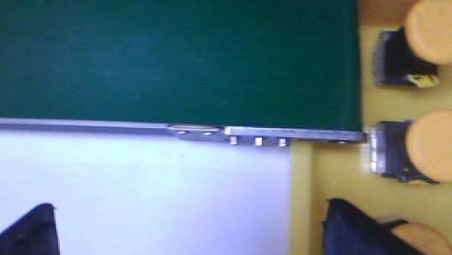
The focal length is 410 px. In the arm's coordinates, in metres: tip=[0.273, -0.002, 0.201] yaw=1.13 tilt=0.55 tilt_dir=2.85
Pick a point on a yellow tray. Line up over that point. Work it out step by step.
Yellow tray: pixel (329, 171)
Spot straight below the gripper: (223, 212)
Gap right in the image ≈ 0.076 m
Gap up in the image ≈ 0.028 m
Image right, in the arm's axes = (cos(yaw), sin(yaw)) = (cos(1.13), sin(1.13)) = (0.427, 0.904)
Image up, in the arm's axes = (-sin(yaw), cos(yaw)) = (-0.904, 0.427)
Move = gap right × image right + gap up × image up = 0.076 × (0.427, 0.904) + 0.028 × (-0.904, 0.427) = (0.007, 0.081) m
Target = tip + move = (0.273, -0.002) + (0.007, 0.081) = (0.280, 0.079) m
Distance to move = √(0.007² + 0.081²) = 0.081 m
Lined up before moving (within 0.02 m)? 0.081 ≥ 0.02, so no
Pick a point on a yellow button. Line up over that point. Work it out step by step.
Yellow button: pixel (434, 21)
Spot straight below the gripper: (223, 212)
Gap right in the image ≈ 0.120 m
Gap up in the image ≈ 0.103 m
Image right, in the arm's axes = (cos(yaw), sin(yaw)) = (cos(1.13), sin(1.13)) = (0.427, 0.904)
Image up, in the arm's axes = (-sin(yaw), cos(yaw)) = (-0.904, 0.427)
Move = gap right × image right + gap up × image up = 0.120 × (0.427, 0.904) + 0.103 × (-0.904, 0.427) = (-0.042, 0.152) m
Target = tip + move = (0.273, -0.002) + (-0.042, 0.152) = (0.231, 0.150) m
Distance to move = √((-0.042)² + 0.152²) = 0.158 m
Lined up before moving (within 0.02 m)? 0.158 ≥ 0.02, so no
